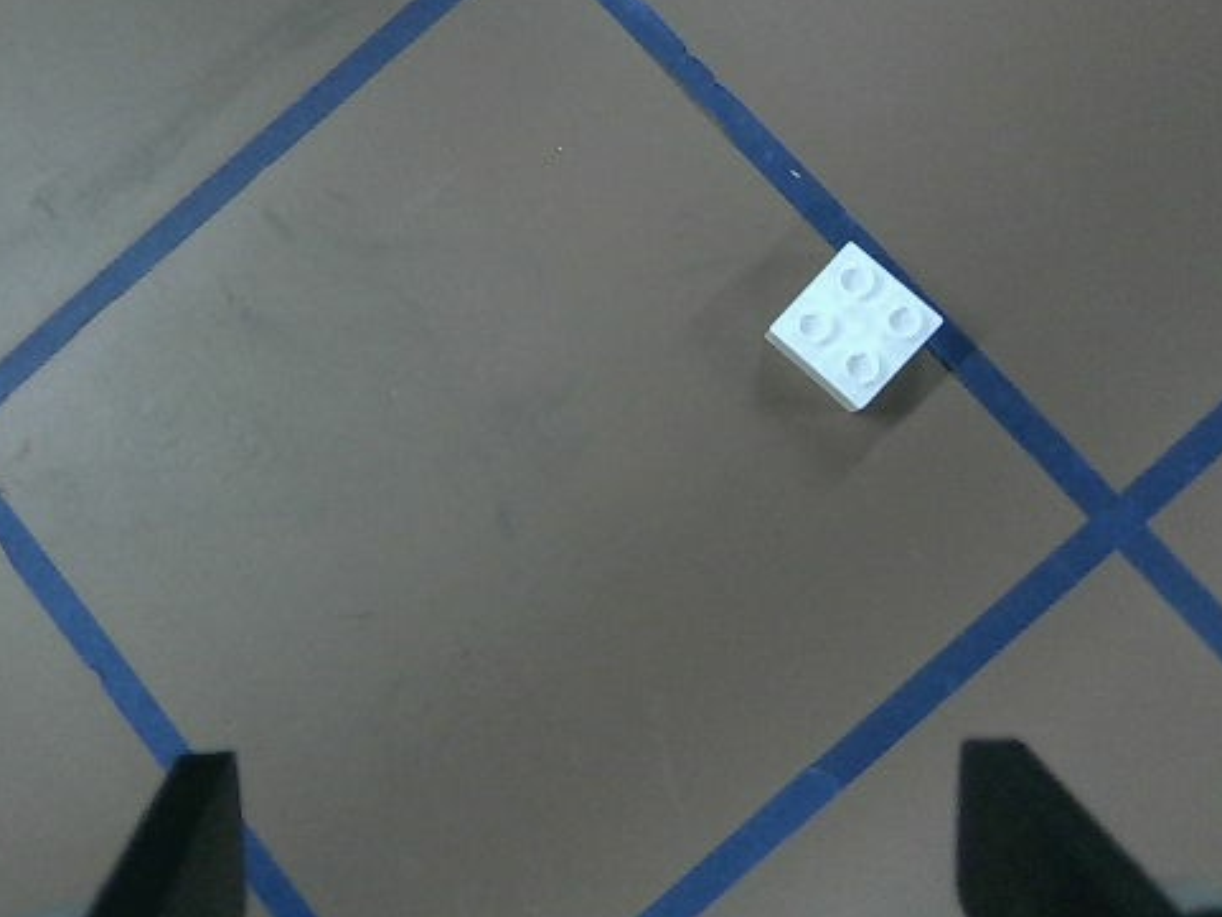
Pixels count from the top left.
Not the length, the width: how wide is the resting white block near [852, 326] in millimetres?
=> 30
What distance separates the resting white block near [852, 326] from the camera in millimetres?
=> 307
